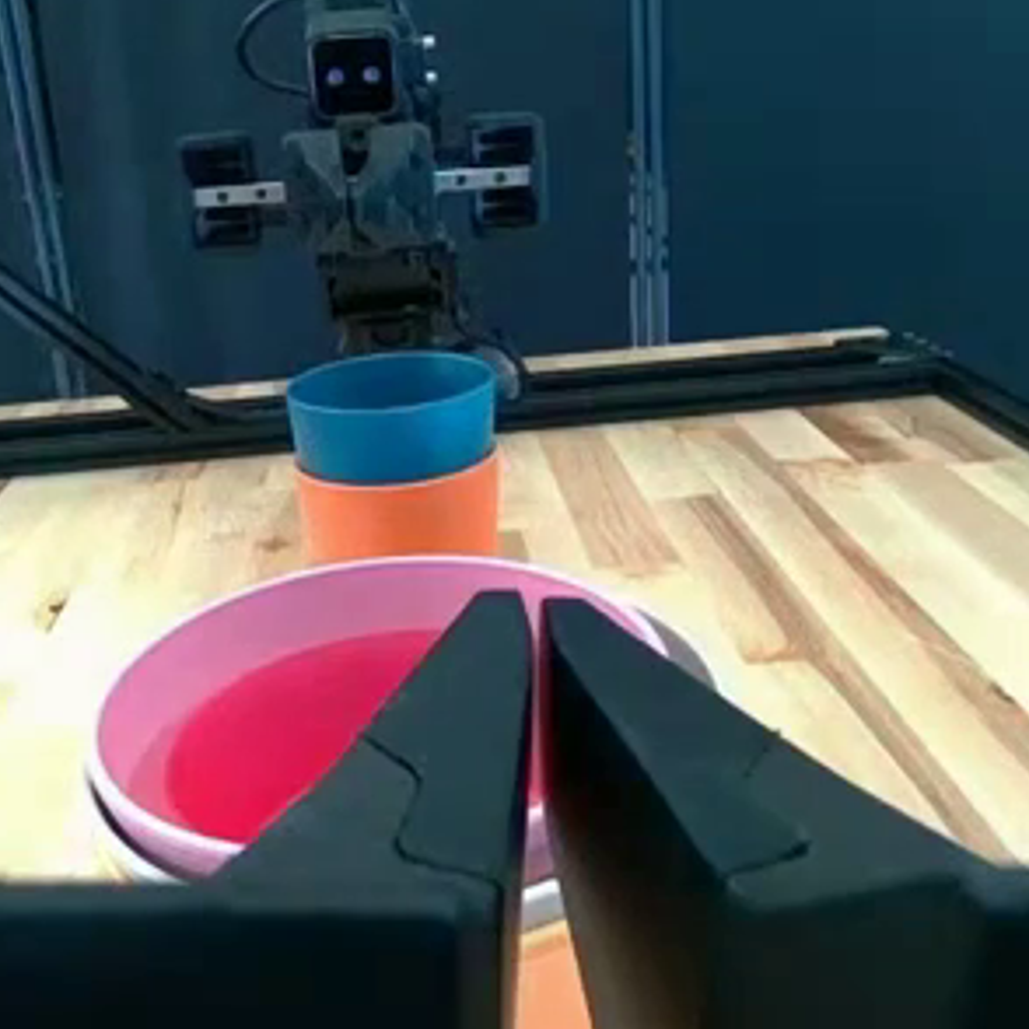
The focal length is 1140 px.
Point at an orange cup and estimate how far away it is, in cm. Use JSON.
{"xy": [369, 523], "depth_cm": 39.5}
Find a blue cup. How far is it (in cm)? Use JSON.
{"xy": [414, 421], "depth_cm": 38.4}
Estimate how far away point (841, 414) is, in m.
0.740
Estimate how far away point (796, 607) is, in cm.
50.0
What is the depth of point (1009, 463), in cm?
63.4
